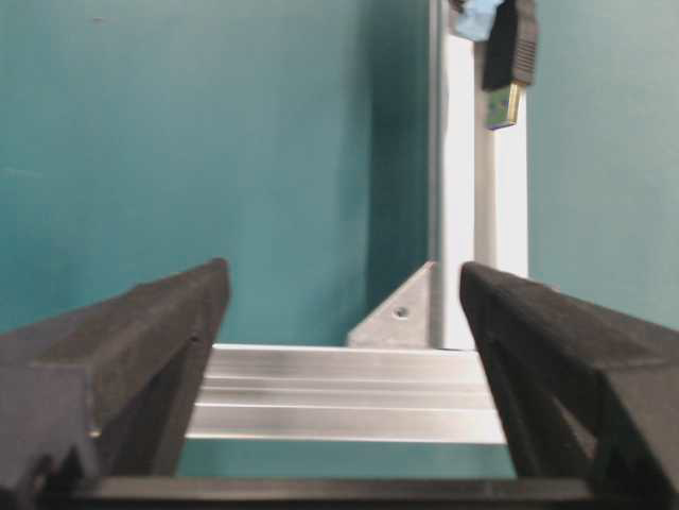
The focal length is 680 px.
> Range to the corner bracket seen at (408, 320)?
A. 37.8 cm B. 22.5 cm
B.
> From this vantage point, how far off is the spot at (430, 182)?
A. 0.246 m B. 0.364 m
A.
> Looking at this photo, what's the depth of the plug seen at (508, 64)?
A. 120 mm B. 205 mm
B.
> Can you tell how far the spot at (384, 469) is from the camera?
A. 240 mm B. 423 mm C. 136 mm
A.
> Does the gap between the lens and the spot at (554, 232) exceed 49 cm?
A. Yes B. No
B.
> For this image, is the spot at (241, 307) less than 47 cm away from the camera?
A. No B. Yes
B.
